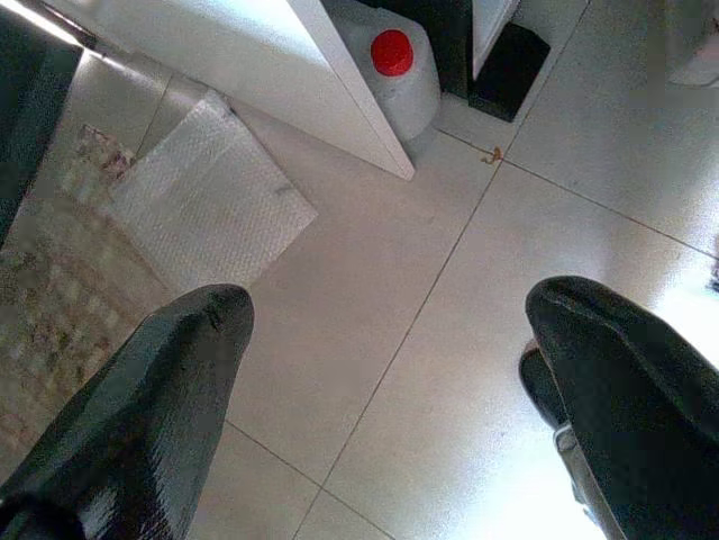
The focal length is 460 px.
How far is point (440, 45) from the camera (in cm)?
48.8
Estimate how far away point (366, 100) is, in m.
0.372
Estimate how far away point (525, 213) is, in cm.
62.1
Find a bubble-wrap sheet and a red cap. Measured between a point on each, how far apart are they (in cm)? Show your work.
Bubble-wrap sheet: pixel (208, 207), depth ≈ 73.6 cm
Red cap: pixel (393, 55), depth ≈ 42.8 cm
Offset in the image plane ≈ 29.6 cm
Depth offset = 73.6 - 42.8 = 30.8 cm
Distance = sqrt(offset in the image plane^2 + depth offset^2) = sqrt(29.6^2 + 30.8^2) = 42.7 cm
